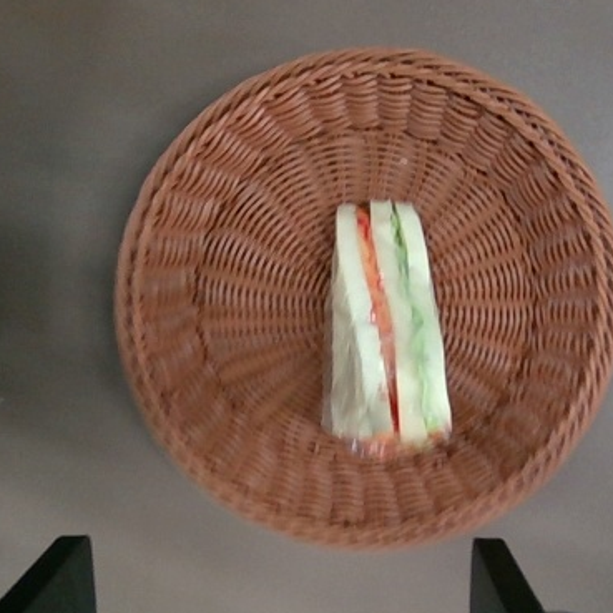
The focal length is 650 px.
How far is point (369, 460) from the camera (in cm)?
42.9
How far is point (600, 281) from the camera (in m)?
0.363
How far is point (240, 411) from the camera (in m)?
0.430
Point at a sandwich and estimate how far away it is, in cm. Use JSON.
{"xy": [386, 323], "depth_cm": 33.8}
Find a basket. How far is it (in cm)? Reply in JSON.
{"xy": [196, 266], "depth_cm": 41.3}
